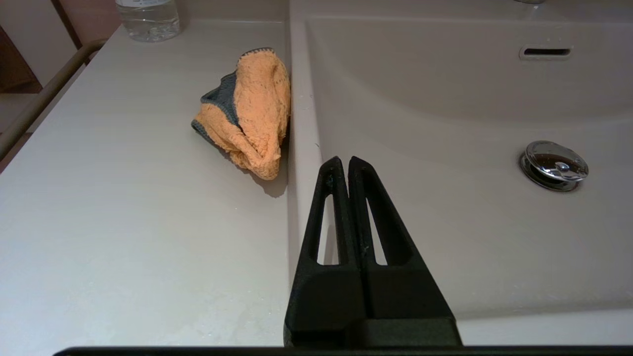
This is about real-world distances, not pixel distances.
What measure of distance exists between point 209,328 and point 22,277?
0.410 ft

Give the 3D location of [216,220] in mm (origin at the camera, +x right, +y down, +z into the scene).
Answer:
(-73, 27, 232)

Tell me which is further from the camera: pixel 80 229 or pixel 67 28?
pixel 67 28

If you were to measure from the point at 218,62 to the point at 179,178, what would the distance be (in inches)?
7.32

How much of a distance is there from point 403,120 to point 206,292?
28.5cm

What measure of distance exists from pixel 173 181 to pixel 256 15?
1.046 feet

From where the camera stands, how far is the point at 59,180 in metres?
0.25

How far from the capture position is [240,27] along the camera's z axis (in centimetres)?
44.3

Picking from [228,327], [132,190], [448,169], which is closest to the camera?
[228,327]

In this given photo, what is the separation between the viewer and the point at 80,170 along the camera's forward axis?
0.26 meters

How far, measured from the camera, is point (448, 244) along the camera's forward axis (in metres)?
0.26

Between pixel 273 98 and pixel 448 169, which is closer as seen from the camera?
pixel 273 98

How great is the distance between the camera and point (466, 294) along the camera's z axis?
22.8 cm

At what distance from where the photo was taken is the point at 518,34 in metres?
0.34

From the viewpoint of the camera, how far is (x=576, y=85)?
0.39 metres

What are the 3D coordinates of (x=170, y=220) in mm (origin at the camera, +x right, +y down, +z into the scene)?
(-106, 27, 230)

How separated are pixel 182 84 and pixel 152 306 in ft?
0.80

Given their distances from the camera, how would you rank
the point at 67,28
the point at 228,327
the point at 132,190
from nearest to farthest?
1. the point at 228,327
2. the point at 132,190
3. the point at 67,28

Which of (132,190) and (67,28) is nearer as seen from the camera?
(132,190)

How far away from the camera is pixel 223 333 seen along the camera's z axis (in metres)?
0.18

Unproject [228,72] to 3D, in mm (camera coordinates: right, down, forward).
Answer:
(-102, -126, 367)

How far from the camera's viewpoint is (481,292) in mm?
230

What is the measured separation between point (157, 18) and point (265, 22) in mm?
142
